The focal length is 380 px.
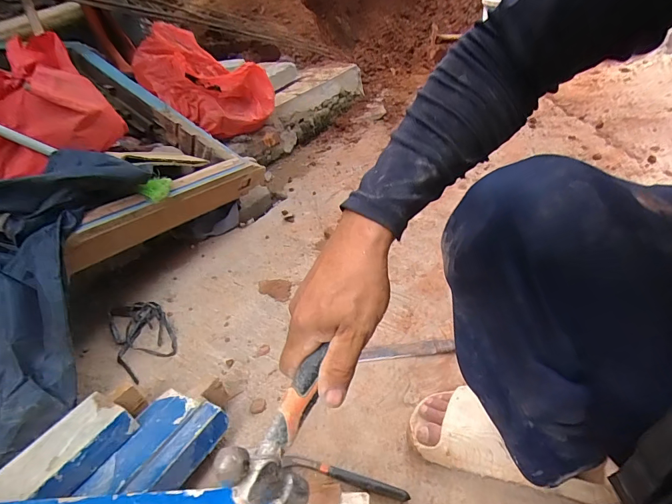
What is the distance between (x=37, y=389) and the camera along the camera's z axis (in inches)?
24.79

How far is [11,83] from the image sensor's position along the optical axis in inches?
31.68

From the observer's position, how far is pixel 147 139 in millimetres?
1236

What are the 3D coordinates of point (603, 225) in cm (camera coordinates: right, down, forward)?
(17.2, -1.7, 24.4)

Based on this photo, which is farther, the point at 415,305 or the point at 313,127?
the point at 313,127

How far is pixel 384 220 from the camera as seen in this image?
300 millimetres

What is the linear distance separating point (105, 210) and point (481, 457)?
2.770ft

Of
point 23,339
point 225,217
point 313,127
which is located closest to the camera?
point 23,339

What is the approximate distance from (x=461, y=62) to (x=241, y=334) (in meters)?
0.68

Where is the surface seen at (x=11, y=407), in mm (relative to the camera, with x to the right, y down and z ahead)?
(-524, 250, 612)

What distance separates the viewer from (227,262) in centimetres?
103.8

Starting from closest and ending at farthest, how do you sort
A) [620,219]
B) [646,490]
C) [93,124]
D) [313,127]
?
[620,219], [646,490], [93,124], [313,127]

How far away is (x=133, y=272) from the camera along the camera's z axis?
1.05m

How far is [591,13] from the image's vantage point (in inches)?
10.19

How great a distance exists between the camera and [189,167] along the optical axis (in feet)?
3.26

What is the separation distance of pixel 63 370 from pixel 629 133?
1.97 metres

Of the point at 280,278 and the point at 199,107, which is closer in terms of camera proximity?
the point at 280,278

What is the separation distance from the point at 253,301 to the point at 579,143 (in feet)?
4.42

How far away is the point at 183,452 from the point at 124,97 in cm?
110.9

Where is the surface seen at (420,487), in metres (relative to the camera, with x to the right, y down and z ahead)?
(0.121, 0.339, 0.543)

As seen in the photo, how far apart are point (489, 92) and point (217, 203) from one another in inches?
35.16

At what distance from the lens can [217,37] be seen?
2.11 m

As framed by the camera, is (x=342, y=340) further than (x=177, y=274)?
No
